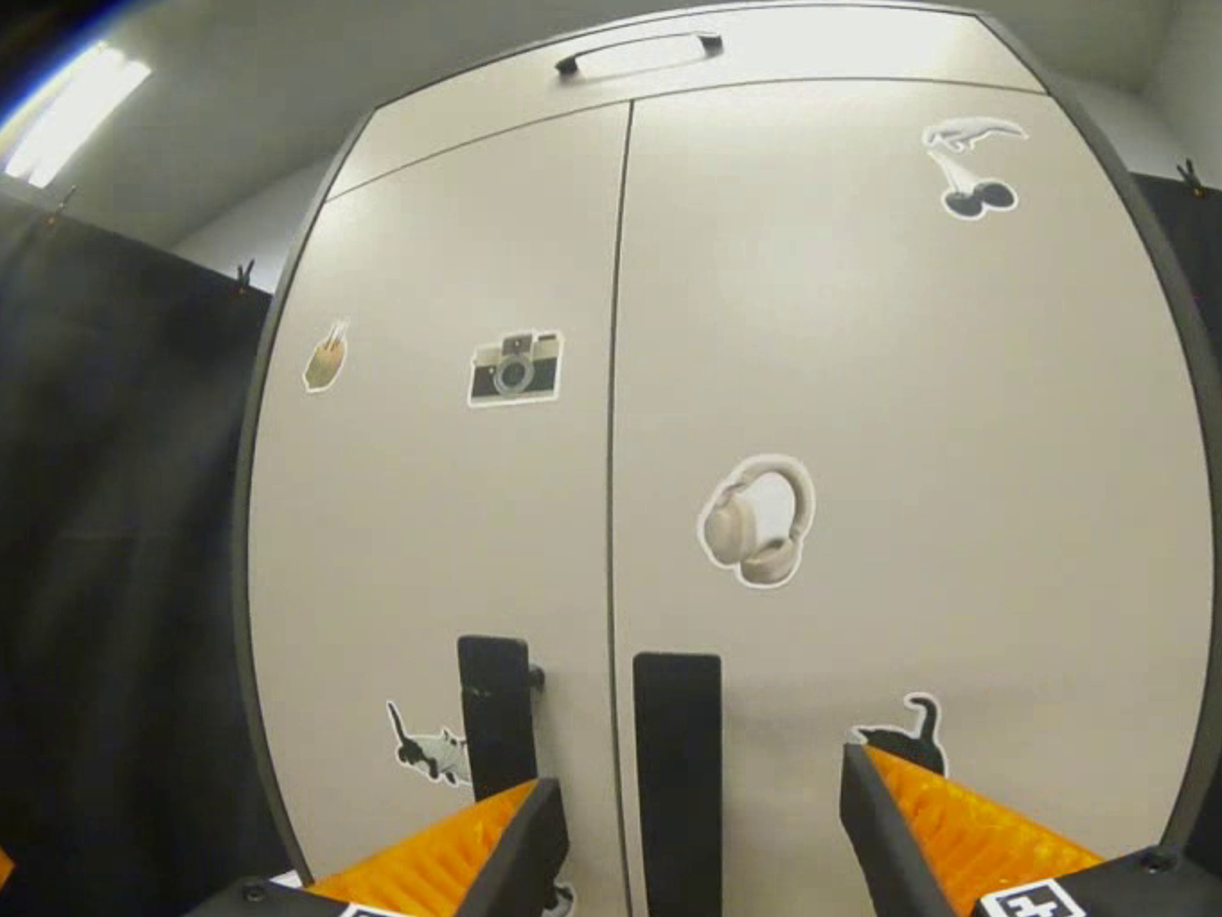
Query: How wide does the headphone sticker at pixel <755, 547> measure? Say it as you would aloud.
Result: Forty millimetres
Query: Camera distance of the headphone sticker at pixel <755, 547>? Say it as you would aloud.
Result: Two hundred nine millimetres
